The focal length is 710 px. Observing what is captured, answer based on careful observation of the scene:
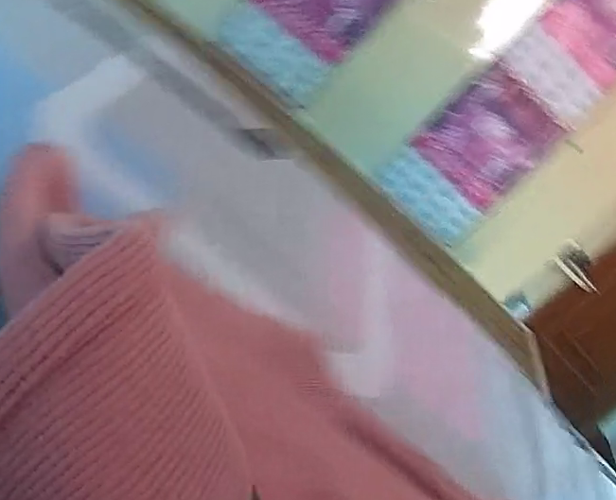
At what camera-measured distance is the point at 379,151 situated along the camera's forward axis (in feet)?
8.367

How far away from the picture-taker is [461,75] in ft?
7.883

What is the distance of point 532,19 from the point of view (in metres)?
2.291

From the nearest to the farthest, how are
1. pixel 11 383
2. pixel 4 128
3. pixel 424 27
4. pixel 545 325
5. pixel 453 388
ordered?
pixel 11 383
pixel 4 128
pixel 453 388
pixel 424 27
pixel 545 325

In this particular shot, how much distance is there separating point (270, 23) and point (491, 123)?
85.2 cm

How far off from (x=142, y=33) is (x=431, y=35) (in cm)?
200.2

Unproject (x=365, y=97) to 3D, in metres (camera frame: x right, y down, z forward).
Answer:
(0.212, -0.540, 2.469)

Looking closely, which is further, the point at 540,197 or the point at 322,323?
the point at 540,197

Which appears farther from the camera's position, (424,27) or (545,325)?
(545,325)

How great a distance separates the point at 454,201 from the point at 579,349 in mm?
1304

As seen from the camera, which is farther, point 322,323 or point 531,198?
point 531,198

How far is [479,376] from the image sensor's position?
0.525 m

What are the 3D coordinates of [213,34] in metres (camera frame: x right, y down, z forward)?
(-0.314, -0.766, 2.404)

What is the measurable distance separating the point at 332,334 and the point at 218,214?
95 millimetres

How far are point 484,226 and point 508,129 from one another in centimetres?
38.7

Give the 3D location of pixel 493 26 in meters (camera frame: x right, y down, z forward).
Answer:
(0.657, -0.778, 2.319)

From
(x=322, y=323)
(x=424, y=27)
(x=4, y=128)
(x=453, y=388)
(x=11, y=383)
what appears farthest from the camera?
(x=424, y=27)

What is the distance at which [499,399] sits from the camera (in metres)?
0.521

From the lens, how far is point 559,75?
236.4 cm

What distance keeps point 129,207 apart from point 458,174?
2.328 metres

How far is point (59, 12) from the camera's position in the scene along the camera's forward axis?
1.472ft

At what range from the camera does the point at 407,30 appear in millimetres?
2356

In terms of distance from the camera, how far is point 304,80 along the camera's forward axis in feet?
8.073
